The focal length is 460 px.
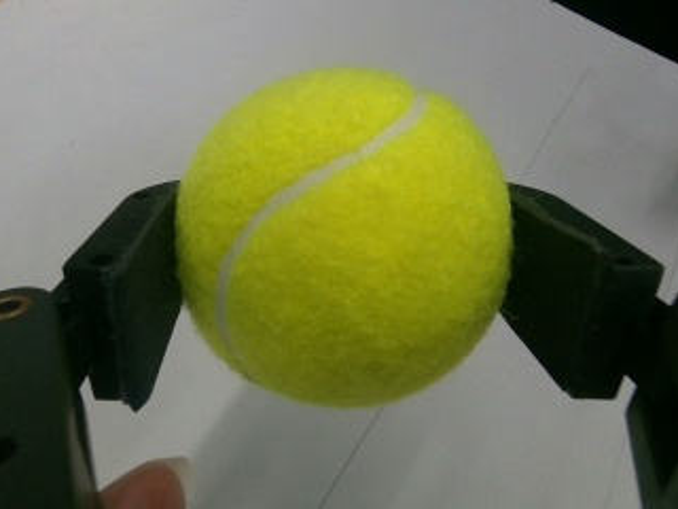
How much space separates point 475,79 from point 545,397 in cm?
20.8

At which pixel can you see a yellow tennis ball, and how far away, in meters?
(346,234), 0.076 meters

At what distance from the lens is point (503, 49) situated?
33.7 cm

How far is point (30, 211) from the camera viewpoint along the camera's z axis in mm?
191

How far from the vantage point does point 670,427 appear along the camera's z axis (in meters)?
0.072

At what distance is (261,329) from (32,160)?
18.6 centimetres

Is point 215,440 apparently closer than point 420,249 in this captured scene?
No

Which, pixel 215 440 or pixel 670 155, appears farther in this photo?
pixel 670 155

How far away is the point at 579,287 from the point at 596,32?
38.4cm

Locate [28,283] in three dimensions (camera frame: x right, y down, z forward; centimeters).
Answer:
(-12.5, 1.2, 17.6)

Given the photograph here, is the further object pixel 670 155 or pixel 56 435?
pixel 670 155

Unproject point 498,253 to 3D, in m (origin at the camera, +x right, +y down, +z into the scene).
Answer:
(0.030, 0.000, 0.090)

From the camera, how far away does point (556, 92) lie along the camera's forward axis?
1.066 ft

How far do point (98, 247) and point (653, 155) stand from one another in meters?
0.345

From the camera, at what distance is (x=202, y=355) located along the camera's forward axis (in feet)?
0.584

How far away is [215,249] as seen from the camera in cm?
8.4

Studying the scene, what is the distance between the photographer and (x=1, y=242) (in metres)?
0.181

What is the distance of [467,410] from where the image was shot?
0.637 feet
